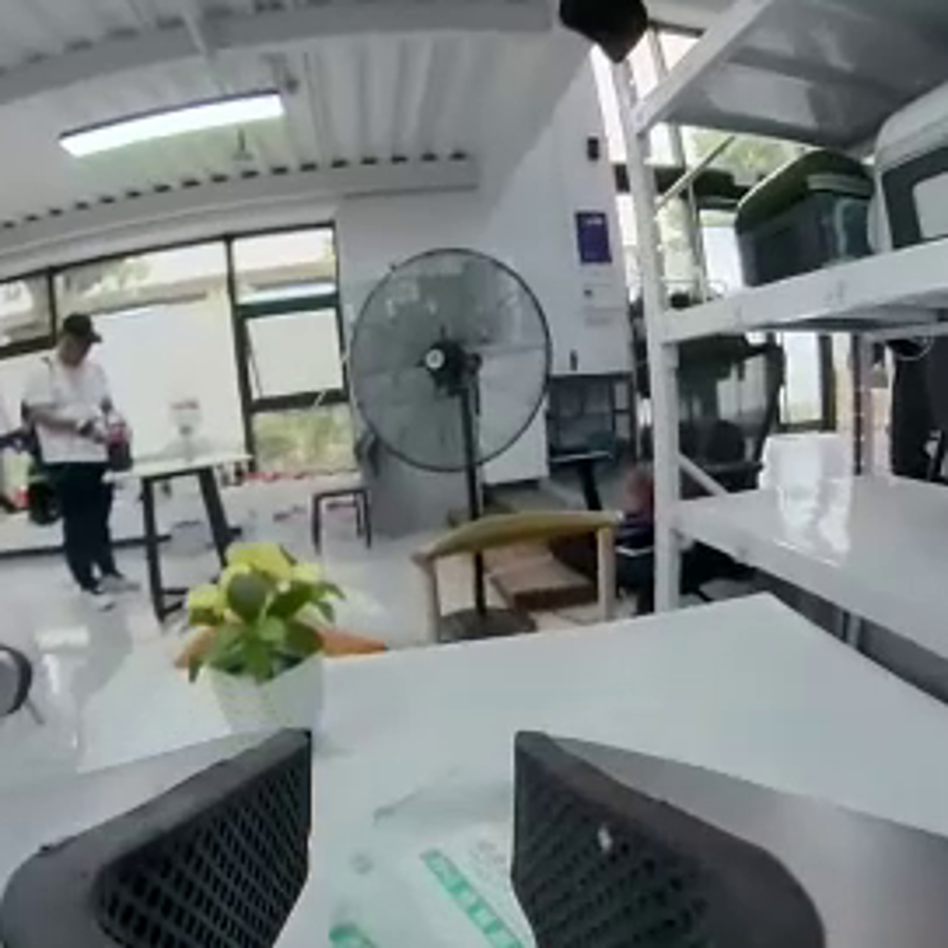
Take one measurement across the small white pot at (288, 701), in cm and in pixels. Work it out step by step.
Physical span ≈ 7.6 cm
Edge pixels: (218, 694), (320, 694)
Span in the image = 320 - 218 = 102 px
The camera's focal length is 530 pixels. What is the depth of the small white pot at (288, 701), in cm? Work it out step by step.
Depth = focal length · physical span / span in the image = 530 · 7.6 / 102 = 39.5 cm
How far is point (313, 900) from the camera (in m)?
0.235
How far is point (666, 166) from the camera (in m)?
4.317
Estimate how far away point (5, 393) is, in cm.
421.4
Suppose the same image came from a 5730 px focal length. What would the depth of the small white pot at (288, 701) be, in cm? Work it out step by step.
Depth = focal length · physical span / span in the image = 5730 · 7.6 / 102 = 426.9 cm
